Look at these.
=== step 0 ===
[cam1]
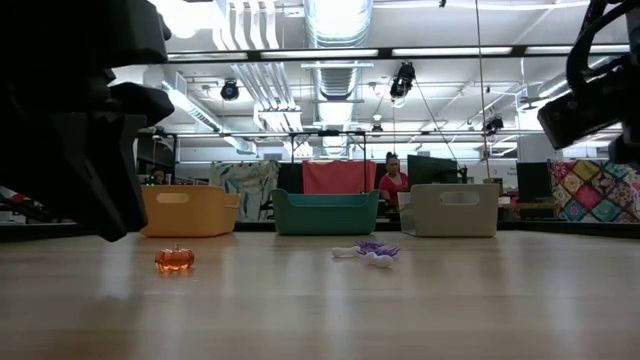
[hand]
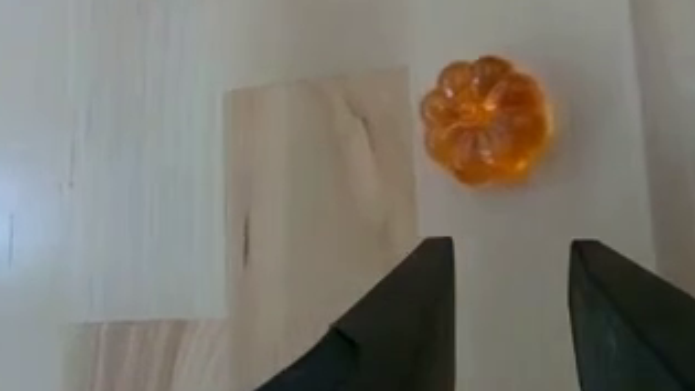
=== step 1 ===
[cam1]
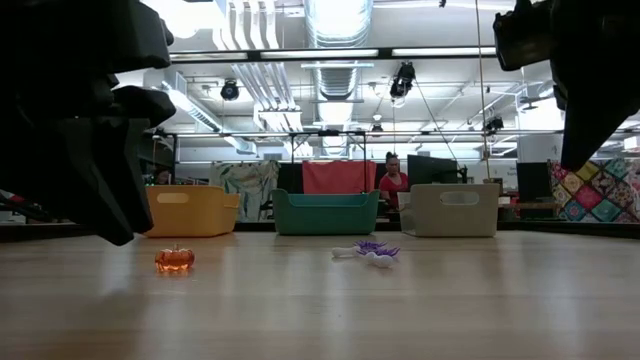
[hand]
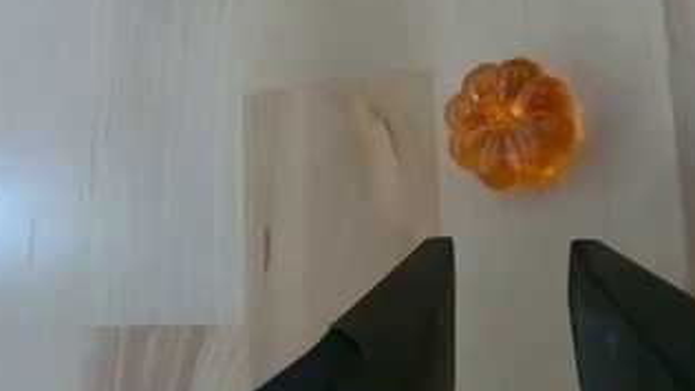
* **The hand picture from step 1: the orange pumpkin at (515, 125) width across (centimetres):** 2.4
